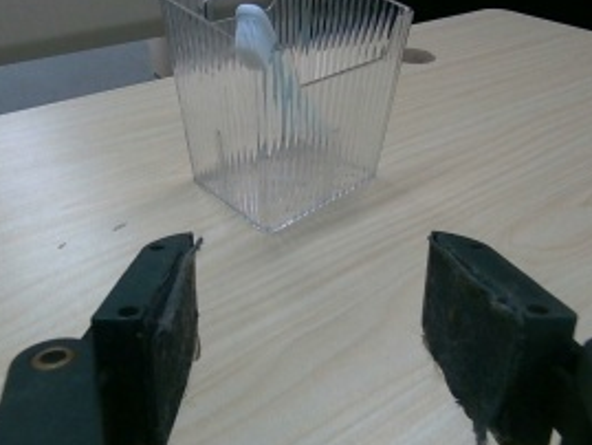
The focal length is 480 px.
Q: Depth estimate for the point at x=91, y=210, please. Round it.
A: 11in
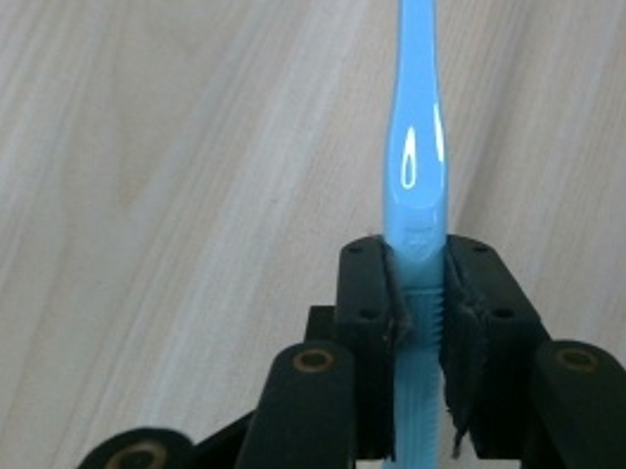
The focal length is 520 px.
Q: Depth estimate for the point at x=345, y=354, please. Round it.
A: 3in
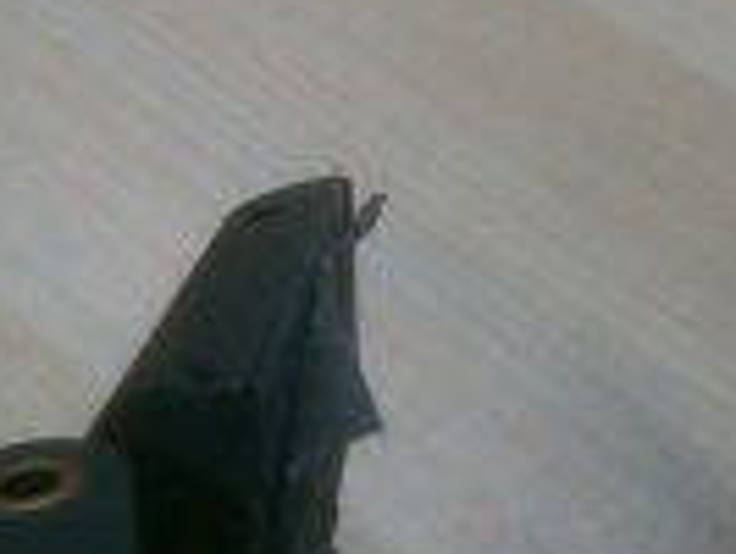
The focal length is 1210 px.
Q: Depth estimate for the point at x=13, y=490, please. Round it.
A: 3in
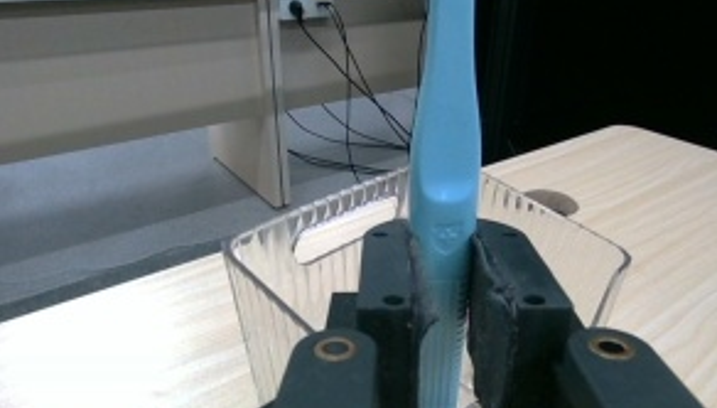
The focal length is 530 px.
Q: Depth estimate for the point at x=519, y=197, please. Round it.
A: 8in
